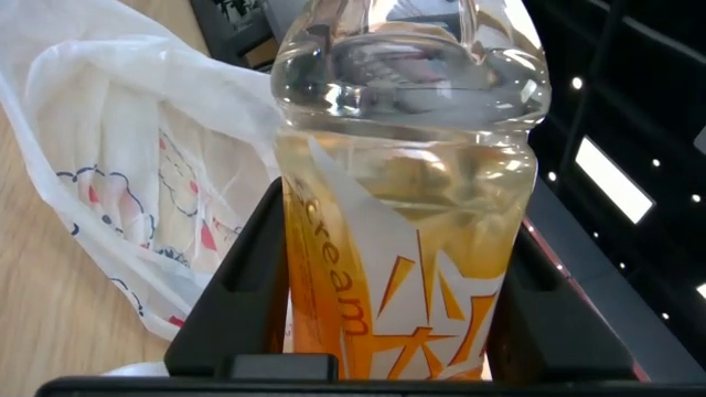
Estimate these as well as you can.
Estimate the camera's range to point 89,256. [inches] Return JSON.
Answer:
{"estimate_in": 7.5}
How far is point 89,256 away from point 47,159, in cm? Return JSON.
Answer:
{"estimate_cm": 5.8}
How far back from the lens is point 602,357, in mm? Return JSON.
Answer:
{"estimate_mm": 66}
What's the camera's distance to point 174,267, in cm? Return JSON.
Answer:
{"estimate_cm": 24.3}
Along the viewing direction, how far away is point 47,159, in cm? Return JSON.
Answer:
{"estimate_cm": 19.4}
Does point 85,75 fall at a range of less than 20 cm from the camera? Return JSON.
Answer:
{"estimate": false}
